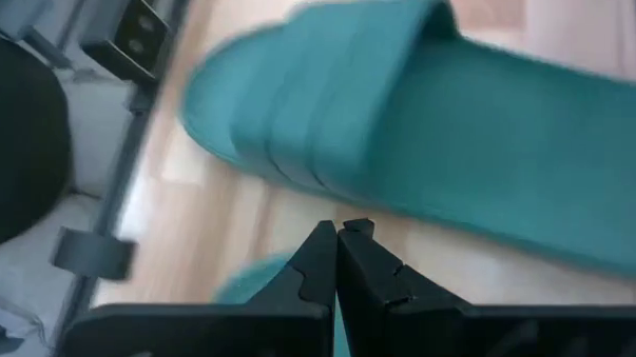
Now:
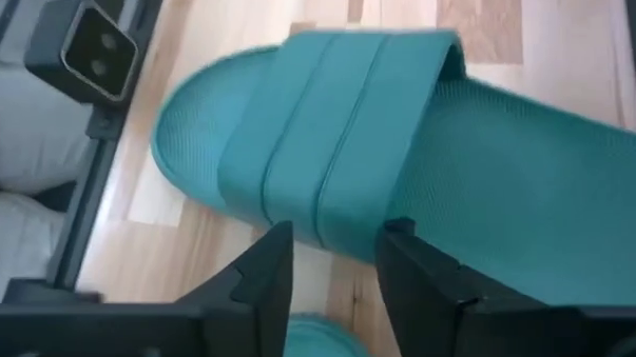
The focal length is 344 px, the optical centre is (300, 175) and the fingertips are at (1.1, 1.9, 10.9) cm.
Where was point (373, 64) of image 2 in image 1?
[357, 28]
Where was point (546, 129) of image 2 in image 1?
[539, 79]
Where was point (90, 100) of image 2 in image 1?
[129, 77]
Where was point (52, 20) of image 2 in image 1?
[104, 7]
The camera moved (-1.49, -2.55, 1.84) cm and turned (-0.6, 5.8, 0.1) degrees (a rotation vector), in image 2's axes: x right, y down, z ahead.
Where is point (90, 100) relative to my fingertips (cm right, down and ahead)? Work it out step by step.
Match in image 1: (129, 77)
Lens distortion: small
Without the rotation = (129, 77) rotated by (0.6, -5.8, -0.1) degrees = (82, 68)
Shift in y = 68 - 100 = -32 px
Pixels from centre = 68 - 175 = -107 px
Depth = (focal length · move down - pixels from centre · move ahead) / shift = (344 · (-2.55) - (-107) · 1.84) / (-32) = (-877.2 - (-196.88)) / (-32) = -680.32 / (-32) = 21.3 cm
Right of the camera ≈ -13.2 cm
Down from the camera ≈ -4.7 cm
From the fingertips = (right, down, depth) - fingertips = (-13.2, -4.7, 21.3) - (1.1, 1.9, 10.9) = (-14.3, -6.6, 10.4) cm
Between the fingers? no
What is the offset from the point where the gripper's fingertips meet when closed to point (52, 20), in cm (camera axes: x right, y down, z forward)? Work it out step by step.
Match in image 1: (104, 7)
Lens distortion: small
Without the rotation = (104, 7) rotated by (0.6, -5.8, -0.1) degrees = (53, -9)
Shift in y = -9 - 20 = -29 px
Pixels from centre = -9 - 175 = -184 px
Depth = (focal length · move down - pixels from centre · move ahead) / shift = (344 · (-2.55) - (-184) · 1.84) / (-29) = (-877.2 - (-338.56)) / (-29) = -538.64 / (-29) = 18.6 cm
Right of the camera ≈ -13.7 cm
Down from the camera ≈ -8.5 cm
From the fingertips = (right, down, depth) - fingertips = (-13.7, -8.5, 18.6) - (1.1, 1.9, 10.9) = (-14.8, -10.4, 7.7) cm
Between the fingers? no
